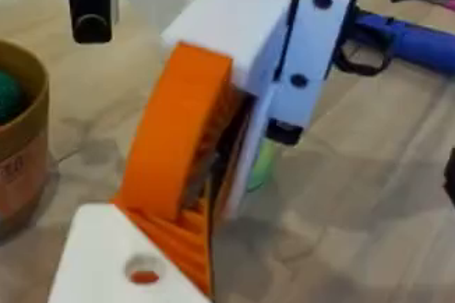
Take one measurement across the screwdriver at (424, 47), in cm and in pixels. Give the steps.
Physical span ≈ 4.5 cm
Edges: (419, 64), (431, 29)
Span in pixels = √((431 − 419)² + (64 − 29)²) = 37 px
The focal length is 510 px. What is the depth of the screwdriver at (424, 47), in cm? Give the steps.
Distance = focal length × physical span / span in pixels = 510 × 4.5 / 37 = 62.0 cm
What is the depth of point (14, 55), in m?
0.37
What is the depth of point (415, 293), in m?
0.36
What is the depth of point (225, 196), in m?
0.23
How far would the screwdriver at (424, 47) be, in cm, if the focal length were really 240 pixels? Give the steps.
Distance = focal length × physical span / span in pixels = 240 × 4.5 / 37 = 29.2 cm
